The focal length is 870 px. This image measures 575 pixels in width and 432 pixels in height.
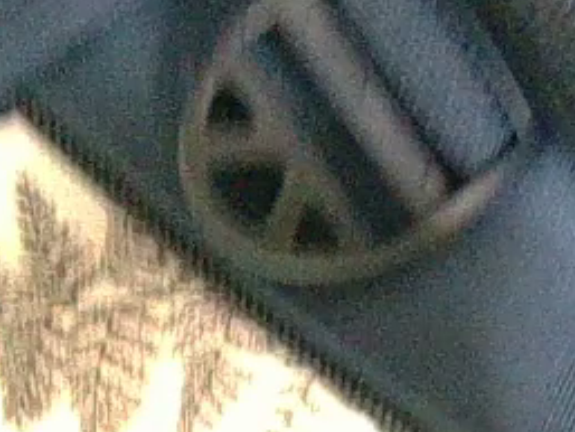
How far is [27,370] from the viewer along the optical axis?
13.5 centimetres

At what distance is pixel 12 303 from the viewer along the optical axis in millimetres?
135

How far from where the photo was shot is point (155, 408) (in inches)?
5.55

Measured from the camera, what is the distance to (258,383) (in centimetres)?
14.7

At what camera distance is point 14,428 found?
13.3cm

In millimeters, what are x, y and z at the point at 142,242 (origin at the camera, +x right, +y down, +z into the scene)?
(-22, 4, 143)

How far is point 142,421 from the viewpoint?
140 millimetres

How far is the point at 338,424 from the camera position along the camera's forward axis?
15.2 centimetres

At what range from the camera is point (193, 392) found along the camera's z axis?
143 mm

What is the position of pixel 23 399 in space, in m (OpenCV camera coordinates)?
(-0.037, 0.026, 0.134)

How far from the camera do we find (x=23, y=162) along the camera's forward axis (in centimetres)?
13.8
